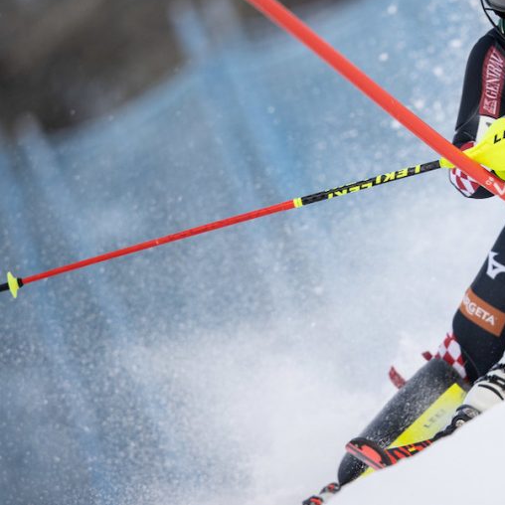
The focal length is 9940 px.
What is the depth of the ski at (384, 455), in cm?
1993.9
